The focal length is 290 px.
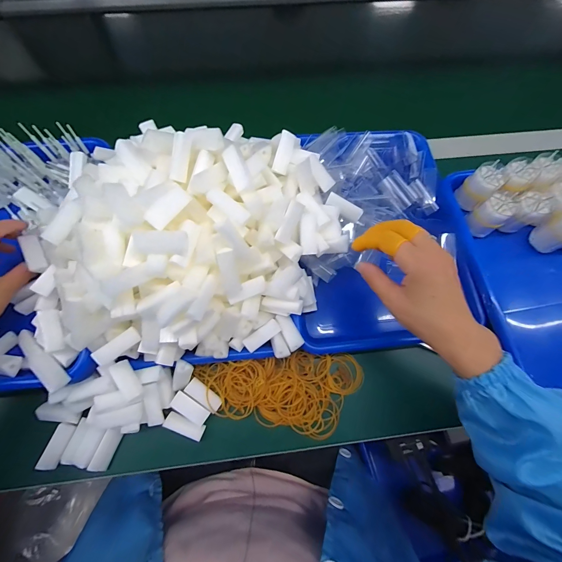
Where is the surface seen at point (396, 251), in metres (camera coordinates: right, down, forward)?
(0.105, -0.027, 0.265)

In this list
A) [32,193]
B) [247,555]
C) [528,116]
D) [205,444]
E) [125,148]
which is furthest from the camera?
[528,116]

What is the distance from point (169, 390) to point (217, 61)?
4.912 ft

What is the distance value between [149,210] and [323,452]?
1.603 feet

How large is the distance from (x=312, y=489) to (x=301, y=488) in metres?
0.019

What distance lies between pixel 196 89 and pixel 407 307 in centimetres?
151.9

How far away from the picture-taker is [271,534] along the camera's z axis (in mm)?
304

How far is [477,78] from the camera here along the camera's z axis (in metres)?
1.338

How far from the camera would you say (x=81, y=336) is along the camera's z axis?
294 millimetres

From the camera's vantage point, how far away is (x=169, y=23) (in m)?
1.170

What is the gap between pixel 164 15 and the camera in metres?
1.138

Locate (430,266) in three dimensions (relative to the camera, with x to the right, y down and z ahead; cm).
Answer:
(13.1, -1.3, 25.5)

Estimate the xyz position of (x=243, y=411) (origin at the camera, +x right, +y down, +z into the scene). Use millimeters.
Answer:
(-45, 155, 346)

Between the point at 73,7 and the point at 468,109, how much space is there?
1558 mm

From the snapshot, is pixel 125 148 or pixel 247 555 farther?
pixel 125 148

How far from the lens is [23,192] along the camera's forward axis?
0.374m

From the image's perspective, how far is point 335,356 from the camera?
372 millimetres

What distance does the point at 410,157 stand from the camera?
451 millimetres

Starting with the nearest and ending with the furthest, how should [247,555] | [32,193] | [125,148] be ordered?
[247,555]
[125,148]
[32,193]

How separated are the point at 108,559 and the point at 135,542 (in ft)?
0.074

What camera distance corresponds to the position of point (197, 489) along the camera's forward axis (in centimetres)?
42.4

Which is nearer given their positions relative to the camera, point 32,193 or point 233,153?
point 233,153

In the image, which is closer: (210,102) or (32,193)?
(32,193)
